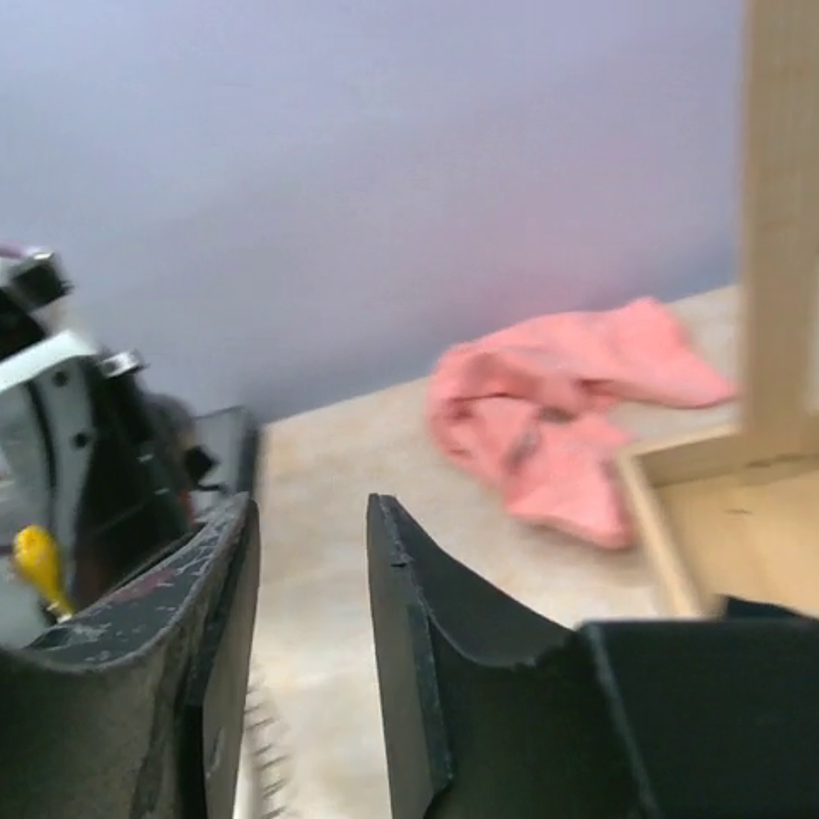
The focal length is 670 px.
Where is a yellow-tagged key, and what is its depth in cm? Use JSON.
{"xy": [36, 562], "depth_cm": 24.4}
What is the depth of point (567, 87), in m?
0.68
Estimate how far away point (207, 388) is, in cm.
91.6
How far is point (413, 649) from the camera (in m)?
0.09
